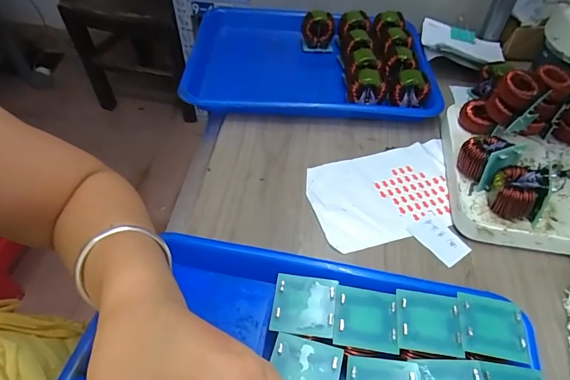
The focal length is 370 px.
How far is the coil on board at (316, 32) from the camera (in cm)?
56.8
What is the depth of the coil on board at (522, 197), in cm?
35.4
